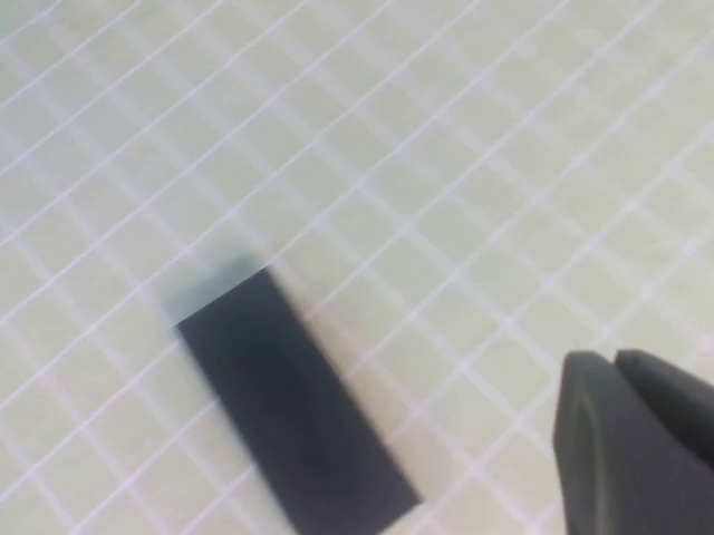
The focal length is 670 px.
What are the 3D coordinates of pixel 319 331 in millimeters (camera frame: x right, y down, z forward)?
(-24, 34, 456)

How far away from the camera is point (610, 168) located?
0.475 metres

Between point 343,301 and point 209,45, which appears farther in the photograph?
point 209,45

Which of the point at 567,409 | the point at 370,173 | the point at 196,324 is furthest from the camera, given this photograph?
the point at 370,173

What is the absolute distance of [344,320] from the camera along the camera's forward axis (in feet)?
1.501

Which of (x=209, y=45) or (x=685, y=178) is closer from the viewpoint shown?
(x=685, y=178)

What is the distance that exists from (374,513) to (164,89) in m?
0.354

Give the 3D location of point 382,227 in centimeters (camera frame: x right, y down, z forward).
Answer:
(1.9, -3.8, 47.7)

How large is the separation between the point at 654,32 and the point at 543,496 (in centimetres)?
34.5

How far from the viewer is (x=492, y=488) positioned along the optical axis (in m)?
0.416

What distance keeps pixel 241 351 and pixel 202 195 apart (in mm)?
138

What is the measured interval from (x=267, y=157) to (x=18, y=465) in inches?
10.55

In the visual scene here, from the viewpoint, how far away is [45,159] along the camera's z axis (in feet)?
1.699

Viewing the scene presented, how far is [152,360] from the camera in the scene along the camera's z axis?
1.506 feet

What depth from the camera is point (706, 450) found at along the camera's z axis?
8.9cm

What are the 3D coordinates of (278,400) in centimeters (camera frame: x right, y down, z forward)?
(-4.6, 7.2, 40.7)

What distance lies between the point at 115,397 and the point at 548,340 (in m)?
0.288

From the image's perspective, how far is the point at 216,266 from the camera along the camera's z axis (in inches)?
18.80

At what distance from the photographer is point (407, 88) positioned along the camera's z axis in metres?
0.511

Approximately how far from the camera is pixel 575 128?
48.7 cm

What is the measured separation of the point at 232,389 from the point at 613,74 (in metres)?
0.351

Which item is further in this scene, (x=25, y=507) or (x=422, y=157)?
(x=422, y=157)

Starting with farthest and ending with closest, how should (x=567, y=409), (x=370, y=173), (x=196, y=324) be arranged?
1. (x=370, y=173)
2. (x=196, y=324)
3. (x=567, y=409)
